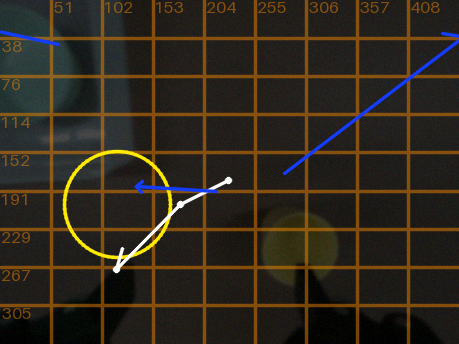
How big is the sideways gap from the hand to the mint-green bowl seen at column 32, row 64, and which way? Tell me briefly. From here, 229 mm left.
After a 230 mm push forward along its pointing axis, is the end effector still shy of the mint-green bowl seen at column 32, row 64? Nope
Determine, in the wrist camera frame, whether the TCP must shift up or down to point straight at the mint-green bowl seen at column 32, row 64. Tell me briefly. Up, as the camera sees it.
